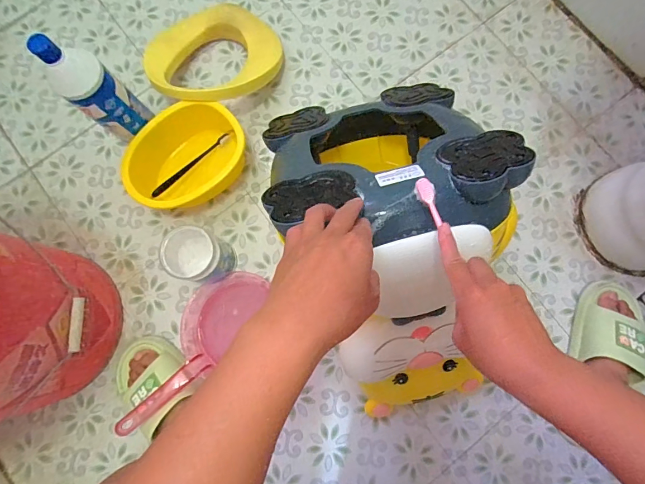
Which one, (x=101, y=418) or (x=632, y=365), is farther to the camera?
(x=101, y=418)

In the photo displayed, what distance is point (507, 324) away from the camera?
0.289 metres

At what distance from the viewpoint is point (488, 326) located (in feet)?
0.969

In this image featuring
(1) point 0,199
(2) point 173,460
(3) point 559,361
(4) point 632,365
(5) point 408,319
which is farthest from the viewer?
(1) point 0,199

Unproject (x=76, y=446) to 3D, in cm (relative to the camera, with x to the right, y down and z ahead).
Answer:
(-41.1, 34.6, 69.3)

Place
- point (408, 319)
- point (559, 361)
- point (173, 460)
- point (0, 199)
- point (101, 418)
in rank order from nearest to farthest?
point (173, 460) → point (559, 361) → point (408, 319) → point (101, 418) → point (0, 199)

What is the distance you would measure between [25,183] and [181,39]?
16.05 inches

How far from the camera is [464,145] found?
1.412 feet

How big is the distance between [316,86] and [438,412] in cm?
65.9

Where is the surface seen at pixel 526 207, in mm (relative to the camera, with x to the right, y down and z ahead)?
(394, -67, 707)

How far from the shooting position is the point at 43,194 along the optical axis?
2.579 feet

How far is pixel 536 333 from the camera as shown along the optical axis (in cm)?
28.6

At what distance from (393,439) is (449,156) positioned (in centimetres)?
49.1

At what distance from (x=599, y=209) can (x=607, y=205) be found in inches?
0.73

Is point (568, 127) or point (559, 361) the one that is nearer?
point (559, 361)

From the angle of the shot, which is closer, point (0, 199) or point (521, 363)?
point (521, 363)

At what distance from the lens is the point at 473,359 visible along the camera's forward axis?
309mm

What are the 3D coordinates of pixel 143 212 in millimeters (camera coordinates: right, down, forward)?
(-328, -55, 752)

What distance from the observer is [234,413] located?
20.6 cm

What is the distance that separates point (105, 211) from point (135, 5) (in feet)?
1.471

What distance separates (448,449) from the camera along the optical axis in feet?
2.096

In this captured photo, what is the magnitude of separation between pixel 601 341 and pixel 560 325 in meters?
0.068

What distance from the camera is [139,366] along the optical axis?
0.677 meters
